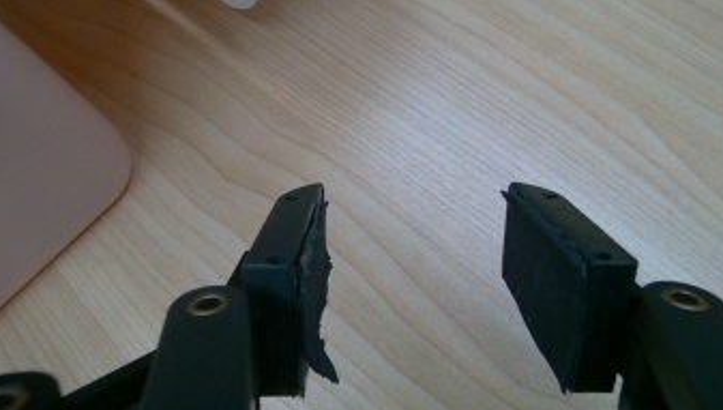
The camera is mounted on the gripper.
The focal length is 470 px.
Estimate the true distance between the surface at (76, 207) and the surface at (451, 393). Answer in a sentence.
They're about 14.8 cm apart.
how far behind the surface at (451, 393), depth-wise, is the surface at (391, 80)? Tell me briefly.
4.0 cm more distance.
Estimate the camera's range to the surface at (290, 157). Tell me briefly.
Estimated at 18.8 cm.
Tell me the distance from the viewpoint to the surface at (82, 331). Tell me briefly.
17.3 cm or so.
In three-dimensional space, how far apart are the surface at (391, 80) and the surface at (595, 46)? Answer in a sentence.
That's roughly 8.7 cm.
How far into the scene is the surface at (470, 44), counting from the camera? Tell me briefly.
Roughly 19.7 cm from the viewpoint.
